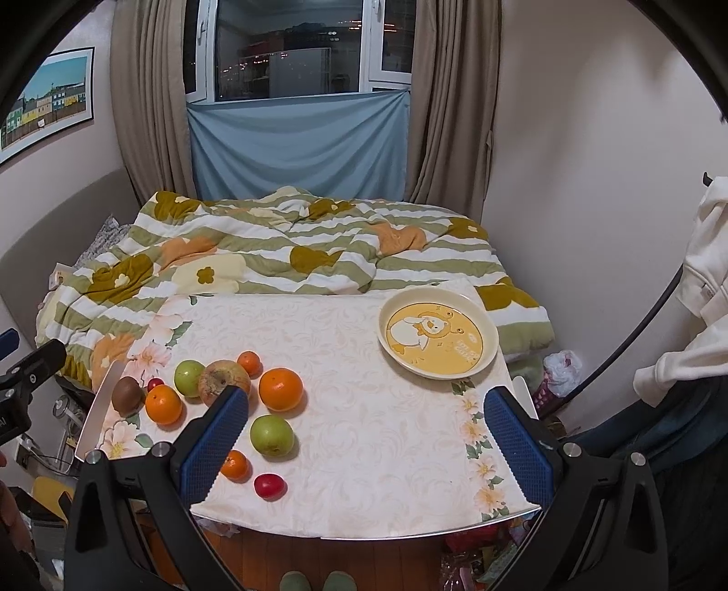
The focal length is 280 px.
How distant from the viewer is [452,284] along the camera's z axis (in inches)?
21.68

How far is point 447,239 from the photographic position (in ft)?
3.53

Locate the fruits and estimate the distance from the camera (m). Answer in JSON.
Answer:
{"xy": [271, 435], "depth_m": 0.274}

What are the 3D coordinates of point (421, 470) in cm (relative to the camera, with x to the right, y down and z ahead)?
(6.7, 19.0, 29.1)

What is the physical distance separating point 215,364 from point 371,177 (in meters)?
1.51

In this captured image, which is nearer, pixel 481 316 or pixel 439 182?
pixel 481 316

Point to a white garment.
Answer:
(701, 291)

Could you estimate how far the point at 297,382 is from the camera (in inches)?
13.28

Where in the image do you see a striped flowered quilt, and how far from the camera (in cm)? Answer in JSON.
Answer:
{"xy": [295, 254], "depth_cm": 88.8}

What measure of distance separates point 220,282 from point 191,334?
445mm

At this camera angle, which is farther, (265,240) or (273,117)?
(273,117)

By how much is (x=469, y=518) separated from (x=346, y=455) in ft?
0.56

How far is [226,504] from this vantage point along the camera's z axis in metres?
0.24

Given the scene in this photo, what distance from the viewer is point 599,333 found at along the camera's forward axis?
61.9 centimetres

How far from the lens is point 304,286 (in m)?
0.76

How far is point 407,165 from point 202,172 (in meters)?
1.26

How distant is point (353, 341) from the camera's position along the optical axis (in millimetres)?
442

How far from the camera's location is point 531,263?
0.99 m

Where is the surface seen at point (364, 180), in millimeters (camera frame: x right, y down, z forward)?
(-3, -782, 1545)

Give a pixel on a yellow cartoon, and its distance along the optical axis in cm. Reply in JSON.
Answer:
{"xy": [437, 339], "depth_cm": 44.2}

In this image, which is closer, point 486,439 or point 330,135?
point 486,439
